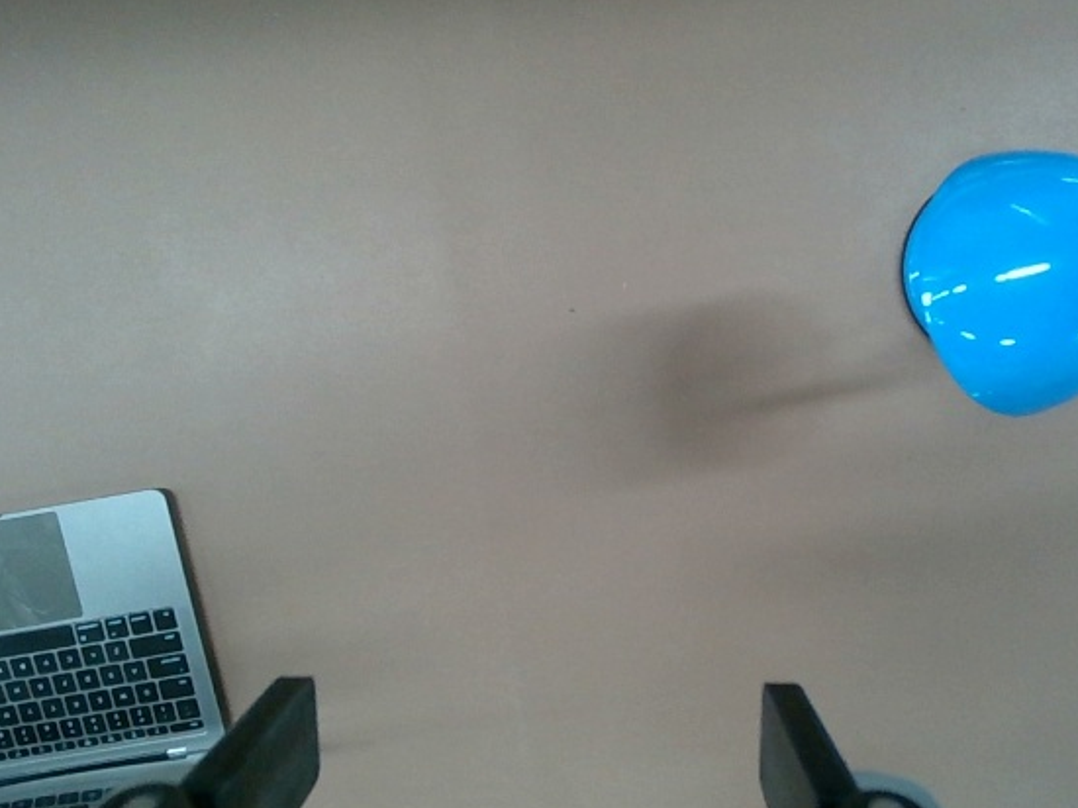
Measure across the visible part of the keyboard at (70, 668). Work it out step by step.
Real size ~ 10.2 cm
Edge pixels: (63, 624), (83, 748)
Size in the image = sqrt((83 - 63)**2 + (748 - 624)**2) = 126 px
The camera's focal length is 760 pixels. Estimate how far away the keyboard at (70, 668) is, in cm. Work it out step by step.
Distance from the camera = focal length * real size / size in the image = 760 * 10.2 / 126 = 61.5 cm
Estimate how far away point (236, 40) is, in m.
0.537
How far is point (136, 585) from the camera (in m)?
0.577
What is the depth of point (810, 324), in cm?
55.6
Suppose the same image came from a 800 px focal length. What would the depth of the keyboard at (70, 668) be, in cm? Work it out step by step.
Distance from the camera = focal length * real size / size in the image = 800 * 10.2 / 126 = 64.8 cm
